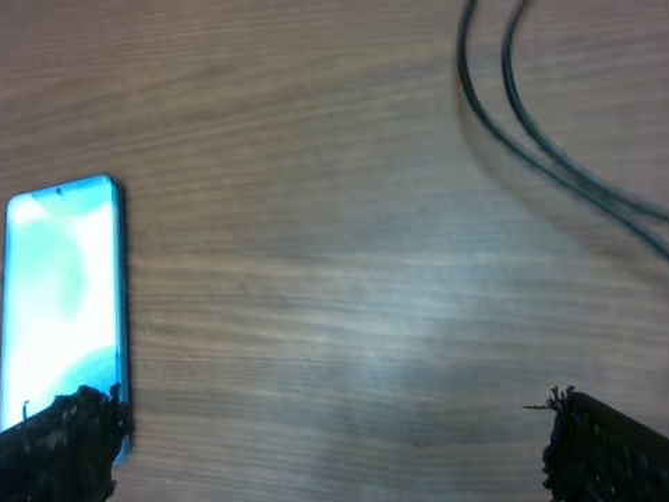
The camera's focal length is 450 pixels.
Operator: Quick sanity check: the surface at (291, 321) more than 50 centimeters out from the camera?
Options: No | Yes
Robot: No
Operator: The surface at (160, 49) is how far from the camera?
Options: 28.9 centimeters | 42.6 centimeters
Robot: 28.9 centimeters
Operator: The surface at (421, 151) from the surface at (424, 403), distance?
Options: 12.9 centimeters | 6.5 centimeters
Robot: 12.9 centimeters
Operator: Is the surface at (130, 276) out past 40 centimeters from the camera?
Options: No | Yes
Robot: No
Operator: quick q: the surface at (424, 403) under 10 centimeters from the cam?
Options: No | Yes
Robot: No
